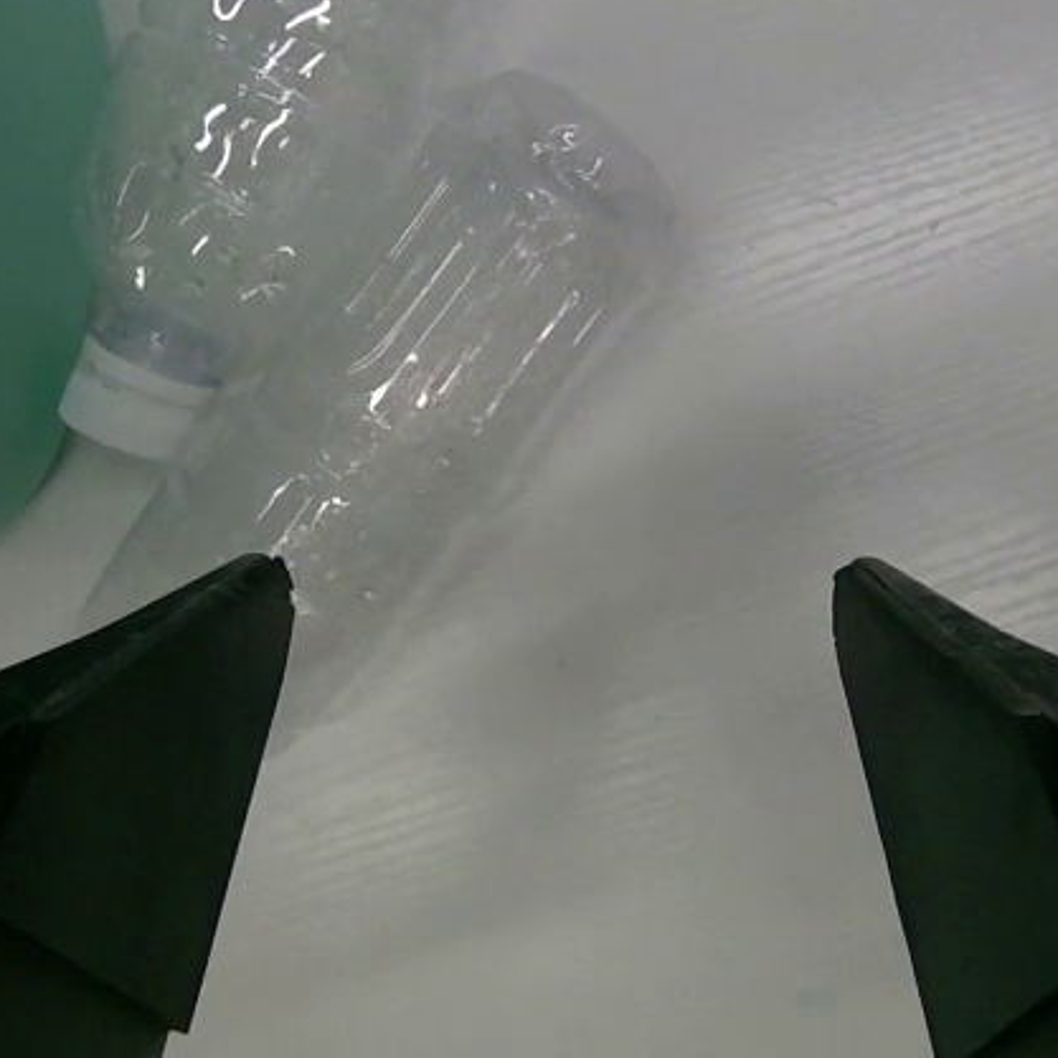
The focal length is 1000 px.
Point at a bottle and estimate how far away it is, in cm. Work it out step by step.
Location: (275, 67)
Edge pixels: (119, 69), (390, 171)
Apparent size = √((390 − 119)² + (171 − 69)²) = 290 px
True size ≈ 6.8 cm
Depth = focal length × true size / apparent size = 1000 × 6.8 / 290 = 23.4 cm
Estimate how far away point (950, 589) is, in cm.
27.6
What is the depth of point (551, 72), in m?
0.27
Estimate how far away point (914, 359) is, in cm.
27.3
